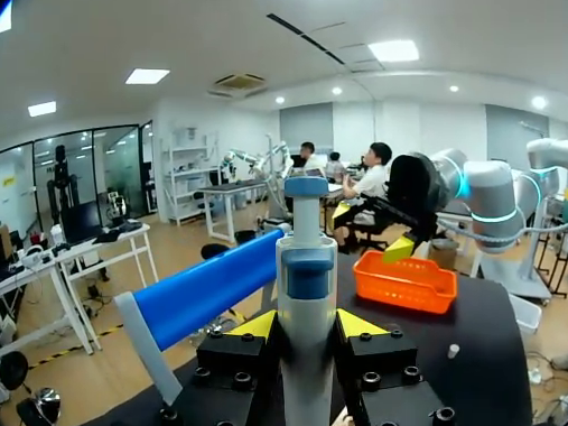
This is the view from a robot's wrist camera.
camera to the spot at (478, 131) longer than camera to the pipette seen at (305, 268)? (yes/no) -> Yes.
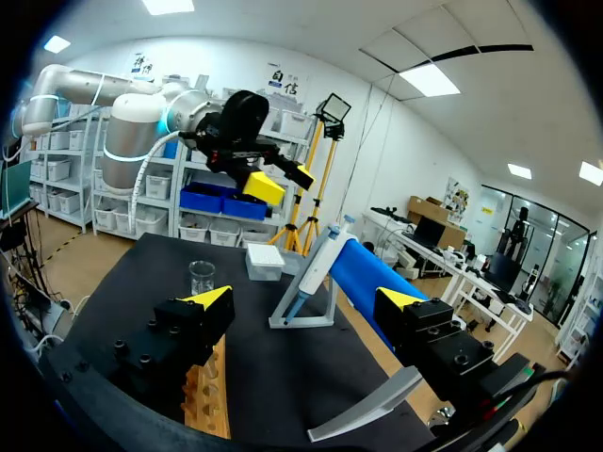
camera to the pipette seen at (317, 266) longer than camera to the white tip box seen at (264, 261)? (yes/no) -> No.
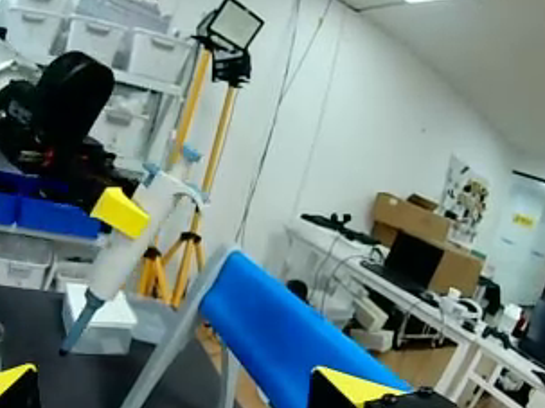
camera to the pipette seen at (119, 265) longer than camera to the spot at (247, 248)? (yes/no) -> No.
